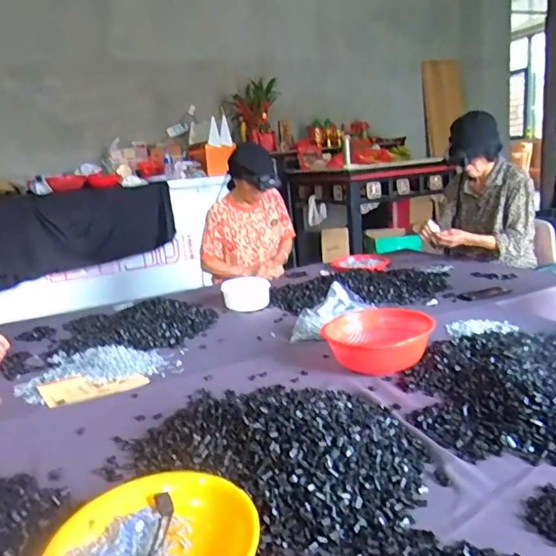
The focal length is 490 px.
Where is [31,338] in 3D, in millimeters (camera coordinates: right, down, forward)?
(-797, 194, 1577)

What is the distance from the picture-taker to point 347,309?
1370mm

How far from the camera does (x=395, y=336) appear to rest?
111.8cm

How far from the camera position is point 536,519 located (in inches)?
23.44

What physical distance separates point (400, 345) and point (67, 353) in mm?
913

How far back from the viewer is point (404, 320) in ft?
3.68

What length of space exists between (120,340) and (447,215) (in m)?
1.57

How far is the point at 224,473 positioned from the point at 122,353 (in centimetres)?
66.3

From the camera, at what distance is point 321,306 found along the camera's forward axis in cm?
133.8

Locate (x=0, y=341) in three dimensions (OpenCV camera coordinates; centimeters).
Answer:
(-78.9, 18.0, 138.9)

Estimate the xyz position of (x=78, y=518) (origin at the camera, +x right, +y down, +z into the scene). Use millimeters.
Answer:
(-256, 310, 628)

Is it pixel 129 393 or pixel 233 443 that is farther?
pixel 129 393

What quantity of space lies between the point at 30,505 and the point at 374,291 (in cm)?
116.7

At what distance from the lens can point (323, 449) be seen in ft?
2.23

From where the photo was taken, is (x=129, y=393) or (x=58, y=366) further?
(x=58, y=366)

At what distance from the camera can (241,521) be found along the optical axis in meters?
0.61

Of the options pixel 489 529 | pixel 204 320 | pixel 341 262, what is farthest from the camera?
pixel 341 262

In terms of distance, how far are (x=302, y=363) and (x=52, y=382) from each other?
59.8 cm

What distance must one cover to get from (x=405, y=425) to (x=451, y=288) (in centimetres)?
105.2

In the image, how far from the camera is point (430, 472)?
0.70 meters

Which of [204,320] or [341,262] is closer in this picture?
[204,320]

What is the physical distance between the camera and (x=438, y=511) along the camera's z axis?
0.63m

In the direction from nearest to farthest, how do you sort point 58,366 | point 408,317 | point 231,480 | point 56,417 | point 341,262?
point 231,480 < point 56,417 < point 408,317 < point 58,366 < point 341,262
